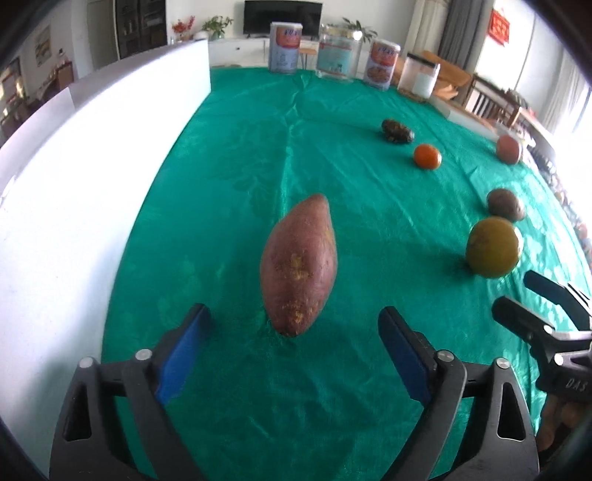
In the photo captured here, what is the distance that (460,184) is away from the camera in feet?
0.719

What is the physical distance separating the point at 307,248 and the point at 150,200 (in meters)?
0.142

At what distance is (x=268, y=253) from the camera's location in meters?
0.109

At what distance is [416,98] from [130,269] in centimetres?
58.9

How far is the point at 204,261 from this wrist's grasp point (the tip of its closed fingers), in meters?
0.061

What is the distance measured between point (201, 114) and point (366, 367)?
32.1 centimetres

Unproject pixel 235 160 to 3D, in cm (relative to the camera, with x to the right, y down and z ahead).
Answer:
(-5.3, -7.7, 19.3)

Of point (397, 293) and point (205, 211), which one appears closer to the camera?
point (397, 293)

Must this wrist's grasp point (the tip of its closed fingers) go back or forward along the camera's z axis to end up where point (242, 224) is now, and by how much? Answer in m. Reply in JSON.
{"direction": "forward", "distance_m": 0.023}

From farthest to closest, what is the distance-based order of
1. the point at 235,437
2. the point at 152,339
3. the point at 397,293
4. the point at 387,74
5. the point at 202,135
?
the point at 387,74
the point at 202,135
the point at 397,293
the point at 152,339
the point at 235,437

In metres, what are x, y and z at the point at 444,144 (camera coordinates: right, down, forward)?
(0.239, -0.159, 0.278)

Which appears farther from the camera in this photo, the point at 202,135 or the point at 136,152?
the point at 202,135

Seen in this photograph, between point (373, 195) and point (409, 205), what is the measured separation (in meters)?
0.036

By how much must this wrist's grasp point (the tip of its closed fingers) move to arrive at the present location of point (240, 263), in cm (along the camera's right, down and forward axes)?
(-3.2, -2.3, 0.6)

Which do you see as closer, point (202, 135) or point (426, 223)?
point (426, 223)

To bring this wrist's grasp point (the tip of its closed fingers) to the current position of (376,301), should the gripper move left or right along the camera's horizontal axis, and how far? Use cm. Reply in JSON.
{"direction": "right", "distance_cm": 5.1}

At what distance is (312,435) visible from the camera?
86mm

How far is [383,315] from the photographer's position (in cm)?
10.4

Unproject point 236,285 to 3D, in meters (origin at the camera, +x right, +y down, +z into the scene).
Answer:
(-0.033, 0.023, 0.129)

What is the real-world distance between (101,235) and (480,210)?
1.149 ft

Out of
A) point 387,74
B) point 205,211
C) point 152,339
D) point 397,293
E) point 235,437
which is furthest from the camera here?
point 387,74

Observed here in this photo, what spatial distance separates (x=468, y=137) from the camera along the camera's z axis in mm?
339

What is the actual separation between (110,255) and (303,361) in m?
0.137

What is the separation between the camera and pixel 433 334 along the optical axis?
0.393ft

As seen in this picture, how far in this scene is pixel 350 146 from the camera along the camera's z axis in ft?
0.736

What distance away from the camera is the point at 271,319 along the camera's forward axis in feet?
0.315

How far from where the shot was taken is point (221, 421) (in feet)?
0.280
